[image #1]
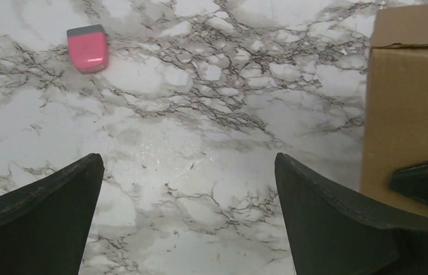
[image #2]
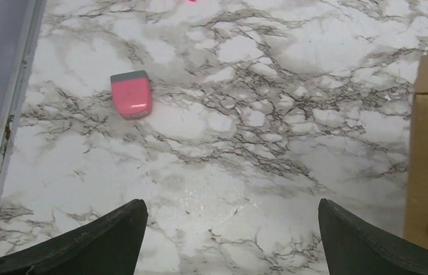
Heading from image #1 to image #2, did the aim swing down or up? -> up
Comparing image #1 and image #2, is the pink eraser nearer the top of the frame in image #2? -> no
